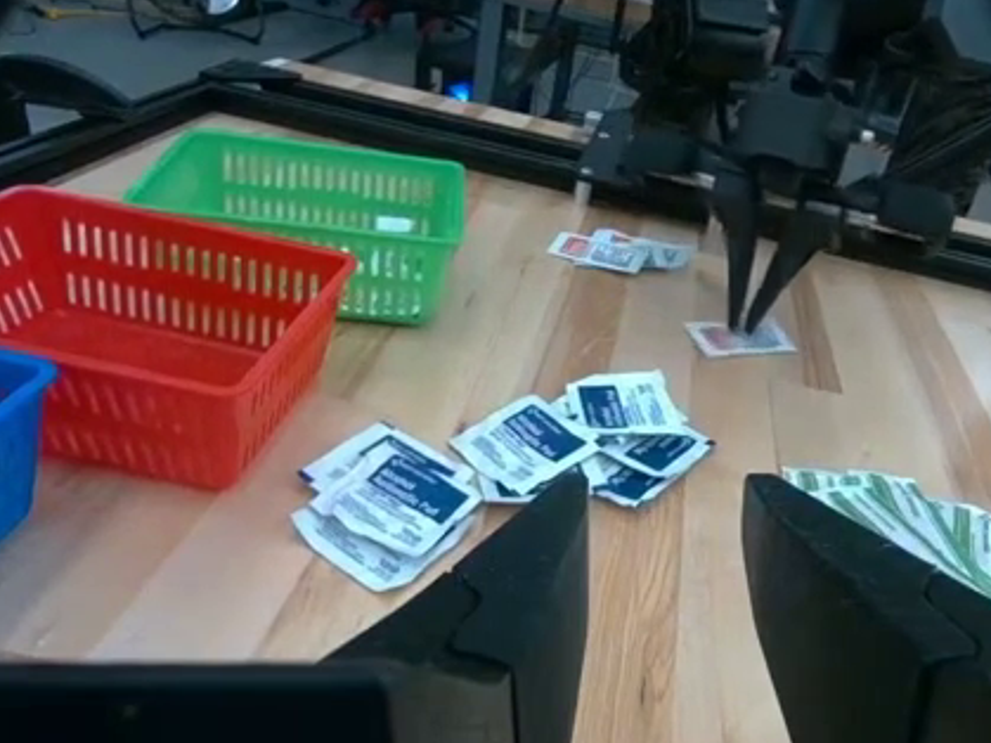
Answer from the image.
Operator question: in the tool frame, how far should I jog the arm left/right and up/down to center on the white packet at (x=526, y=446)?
4.4cm left, 8.5cm down
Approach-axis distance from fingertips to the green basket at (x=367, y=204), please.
37.3cm
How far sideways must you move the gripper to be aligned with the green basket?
15.2cm left
